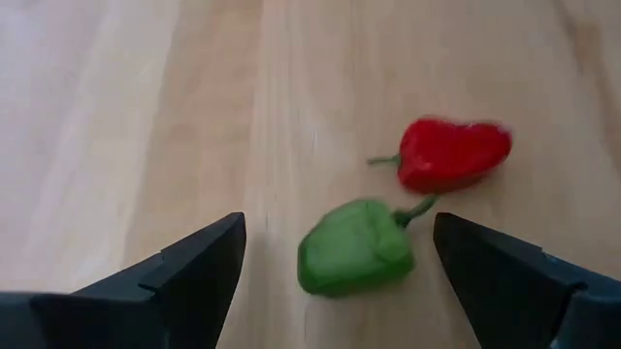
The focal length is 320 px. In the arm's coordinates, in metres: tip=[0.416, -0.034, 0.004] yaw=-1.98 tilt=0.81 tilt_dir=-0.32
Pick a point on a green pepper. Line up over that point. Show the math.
Green pepper: pixel (354, 246)
Spot straight below the gripper: (341, 232)
Offset right in the image ≈ 0.004 m
Offset up in the image ≈ -0.009 m
Image right, in the arm's axes = (cos(yaw), sin(yaw)) = (cos(-1.98), sin(-1.98)) = (-0.398, -0.917)
Image up, in the arm's axes = (-sin(yaw), cos(yaw)) = (0.917, -0.398)
Move = offset right × image right + offset up × image up = 0.004 × (-0.398, -0.917) + (-0.009) × (0.917, -0.398) = (-0.010, 0.000) m
Target = tip + move = (0.416, -0.034) + (-0.010, 0.000) = (0.406, -0.034) m
Length of the move = √((-0.010)² + 0.000²) = 0.010 m
Lined up before the move (within 0.02 m)? 0.010 < 0.02, so yes
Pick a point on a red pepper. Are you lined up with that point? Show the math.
Red pepper: pixel (451, 153)
Spot straight below the gripper: (341, 232)
Offset right in the image ≈ 0.037 m
Offset up in the image ≈ 0.020 m
Image right, in the arm's axes = (cos(yaw), sin(yaw)) = (cos(-1.98), sin(-1.98)) = (-0.398, -0.917)
Image up, in the arm's axes = (-sin(yaw), cos(yaw)) = (0.917, -0.398)
Move = offset right × image right + offset up × image up = 0.037 × (-0.398, -0.917) + 0.020 × (0.917, -0.398) = (0.004, -0.042) m
Target = tip + move = (0.416, -0.034) + (0.004, -0.042) = (0.420, -0.076) m
Length of the move = √(0.004² + (-0.042)²) = 0.042 m
Lined up (within 0.02 m)? 0.042 ≥ 0.02, so no
